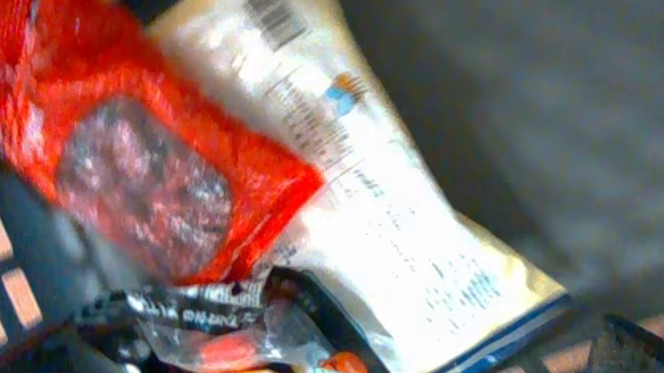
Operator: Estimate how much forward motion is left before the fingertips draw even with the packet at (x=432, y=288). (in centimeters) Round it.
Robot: 10 centimeters
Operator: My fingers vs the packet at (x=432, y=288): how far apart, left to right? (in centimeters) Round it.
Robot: 4 centimeters right
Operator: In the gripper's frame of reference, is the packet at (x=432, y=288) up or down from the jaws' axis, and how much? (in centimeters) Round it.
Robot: 7 centimeters down
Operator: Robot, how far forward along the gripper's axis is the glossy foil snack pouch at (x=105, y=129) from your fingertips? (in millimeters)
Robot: 114 millimeters
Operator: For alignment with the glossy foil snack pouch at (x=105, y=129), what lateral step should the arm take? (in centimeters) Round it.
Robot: 9 centimeters left
